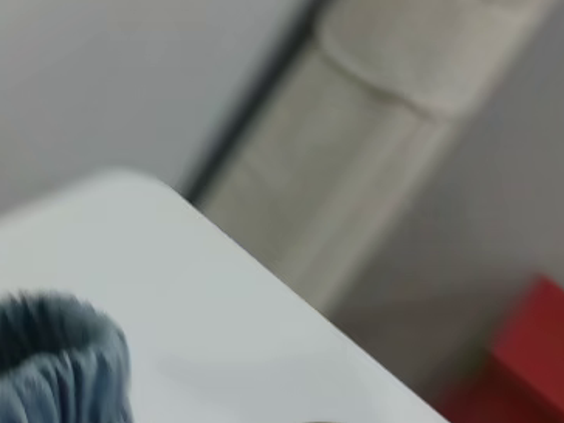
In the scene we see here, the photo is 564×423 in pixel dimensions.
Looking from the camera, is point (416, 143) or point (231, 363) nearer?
point (231, 363)

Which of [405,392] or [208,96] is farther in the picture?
[208,96]

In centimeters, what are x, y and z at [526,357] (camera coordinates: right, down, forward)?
(26.7, 16.1, 105.7)

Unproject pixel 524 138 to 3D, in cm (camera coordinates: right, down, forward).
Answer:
(26.4, -7.8, 107.5)

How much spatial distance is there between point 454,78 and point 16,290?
0.50 meters

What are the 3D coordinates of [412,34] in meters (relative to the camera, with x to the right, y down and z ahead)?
(0.105, -0.142, 0.792)

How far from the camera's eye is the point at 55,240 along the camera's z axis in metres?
0.44

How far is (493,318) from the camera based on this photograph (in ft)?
3.93

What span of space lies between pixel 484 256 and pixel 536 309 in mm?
86

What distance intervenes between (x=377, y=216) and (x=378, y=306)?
1.187ft

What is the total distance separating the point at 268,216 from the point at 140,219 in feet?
1.41

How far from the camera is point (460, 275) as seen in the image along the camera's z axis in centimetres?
118.4

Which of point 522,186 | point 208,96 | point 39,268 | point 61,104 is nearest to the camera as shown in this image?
point 39,268

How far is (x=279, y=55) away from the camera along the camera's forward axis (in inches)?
33.62

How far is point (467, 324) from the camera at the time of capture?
1.22 metres

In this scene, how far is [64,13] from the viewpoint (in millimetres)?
532

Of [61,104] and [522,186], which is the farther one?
[522,186]

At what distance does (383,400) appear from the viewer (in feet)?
1.55

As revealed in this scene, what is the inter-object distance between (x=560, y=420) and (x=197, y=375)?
2.309 feet

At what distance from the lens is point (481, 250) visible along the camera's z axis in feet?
3.80

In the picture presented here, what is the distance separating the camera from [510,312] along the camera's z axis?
118.3 centimetres

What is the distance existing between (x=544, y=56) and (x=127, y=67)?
0.54m

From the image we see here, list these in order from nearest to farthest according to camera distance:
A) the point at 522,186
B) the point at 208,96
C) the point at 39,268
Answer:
the point at 39,268, the point at 208,96, the point at 522,186
